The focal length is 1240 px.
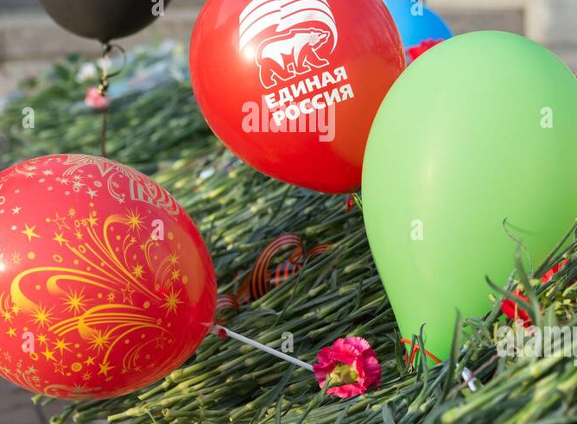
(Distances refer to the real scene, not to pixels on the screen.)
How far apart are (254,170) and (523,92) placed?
5.64 ft

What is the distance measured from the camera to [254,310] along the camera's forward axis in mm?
3113

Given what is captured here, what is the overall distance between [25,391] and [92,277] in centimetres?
256

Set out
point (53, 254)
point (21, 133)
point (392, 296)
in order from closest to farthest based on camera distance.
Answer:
point (53, 254)
point (392, 296)
point (21, 133)

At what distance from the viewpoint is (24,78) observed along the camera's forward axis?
621 cm

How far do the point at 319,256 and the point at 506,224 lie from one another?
93cm

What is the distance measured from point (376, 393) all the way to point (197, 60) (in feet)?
3.02

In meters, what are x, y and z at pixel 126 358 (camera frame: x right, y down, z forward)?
(-0.29, 0.27, 2.26)

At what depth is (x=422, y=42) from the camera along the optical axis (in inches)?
126

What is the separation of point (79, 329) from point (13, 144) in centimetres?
334

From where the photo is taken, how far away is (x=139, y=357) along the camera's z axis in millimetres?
2277

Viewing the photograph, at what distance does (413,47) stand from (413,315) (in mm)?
991

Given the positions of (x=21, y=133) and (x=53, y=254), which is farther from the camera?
(x=21, y=133)

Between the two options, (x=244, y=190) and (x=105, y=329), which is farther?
(x=244, y=190)

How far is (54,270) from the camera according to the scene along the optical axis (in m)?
2.18

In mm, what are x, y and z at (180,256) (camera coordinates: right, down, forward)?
(-201, 82, 2314)

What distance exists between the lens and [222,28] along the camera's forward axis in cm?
280

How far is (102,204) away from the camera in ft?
7.37

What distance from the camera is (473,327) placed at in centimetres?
233

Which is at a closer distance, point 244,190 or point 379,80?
point 379,80

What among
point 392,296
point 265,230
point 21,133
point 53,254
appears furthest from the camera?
point 21,133

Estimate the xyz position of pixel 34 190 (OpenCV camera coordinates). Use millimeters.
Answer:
(-459, -39, 2235)

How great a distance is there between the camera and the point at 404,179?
242cm
